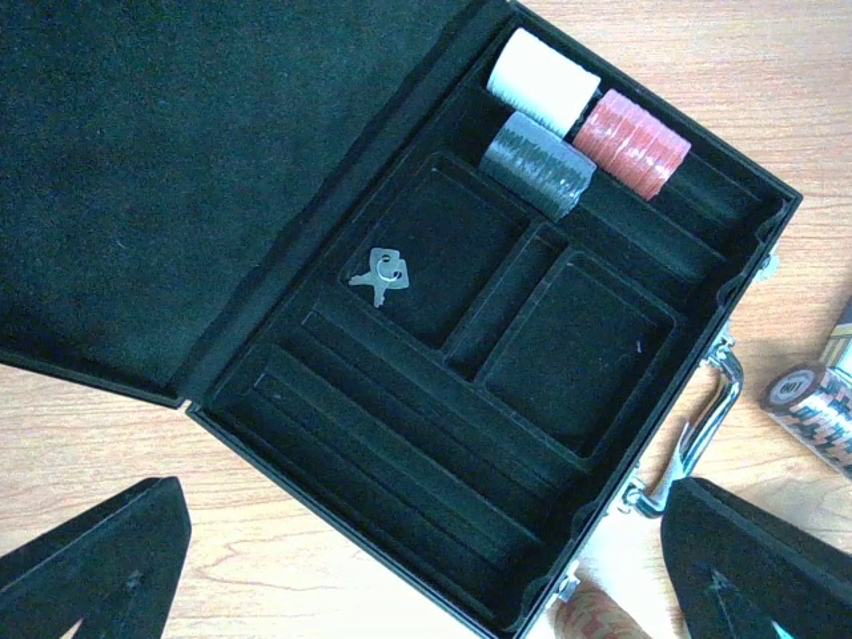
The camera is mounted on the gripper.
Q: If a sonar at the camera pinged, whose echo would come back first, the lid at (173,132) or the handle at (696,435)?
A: the lid
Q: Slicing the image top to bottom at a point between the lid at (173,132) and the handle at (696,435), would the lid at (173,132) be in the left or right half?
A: left
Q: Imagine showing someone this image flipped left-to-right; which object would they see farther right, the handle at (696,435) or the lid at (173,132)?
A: the lid
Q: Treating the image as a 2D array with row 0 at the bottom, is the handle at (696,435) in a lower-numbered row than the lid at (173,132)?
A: yes
